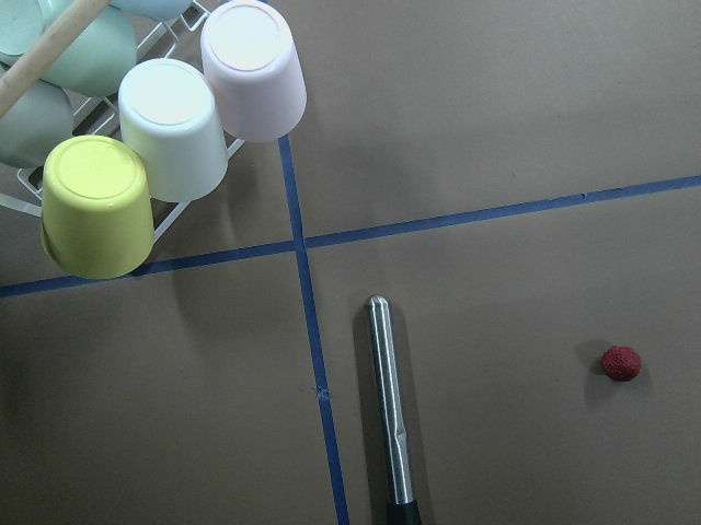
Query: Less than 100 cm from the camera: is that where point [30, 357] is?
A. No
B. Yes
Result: B
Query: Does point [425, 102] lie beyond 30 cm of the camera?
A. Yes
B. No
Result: A
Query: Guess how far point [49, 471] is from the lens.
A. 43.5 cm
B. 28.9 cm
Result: A
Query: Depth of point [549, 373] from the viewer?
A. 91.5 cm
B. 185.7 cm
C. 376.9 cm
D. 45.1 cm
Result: D
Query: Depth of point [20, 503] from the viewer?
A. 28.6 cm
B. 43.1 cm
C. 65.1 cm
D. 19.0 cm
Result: B
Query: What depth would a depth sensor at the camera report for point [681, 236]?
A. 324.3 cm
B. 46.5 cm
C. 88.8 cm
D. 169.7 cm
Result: B
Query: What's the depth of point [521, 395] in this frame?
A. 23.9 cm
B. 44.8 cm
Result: B
